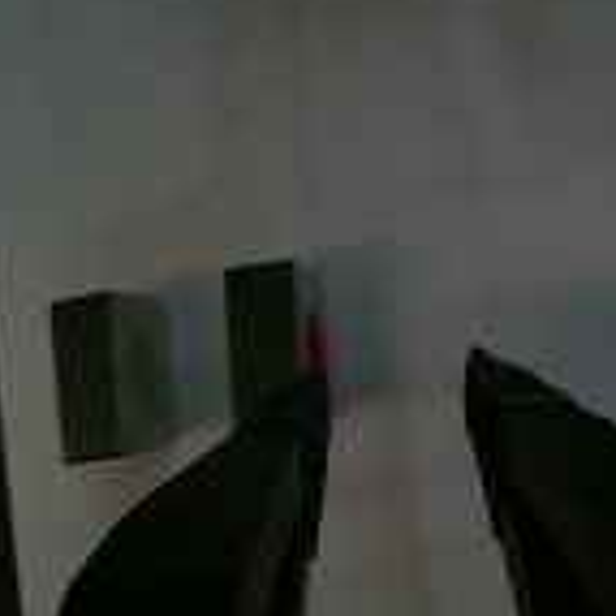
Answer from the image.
- depth of the white cutting board near column 463, row 23: 22.2 centimeters
- point column 239, row 290 depth value: 21.9 centimeters
- the white cutting board near column 463, row 23 ↔ point column 239, row 290 distance: 10.0 centimeters
- depth to point column 445, row 161: 22.1 centimeters
- point column 28, row 493 z distance from camera: 25.4 centimeters
- depth to point column 557, row 191: 21.2 centimeters
- point column 592, row 105 camera range: 21.0 centimeters
- viewer distance to point column 376, row 295: 22.4 centimeters
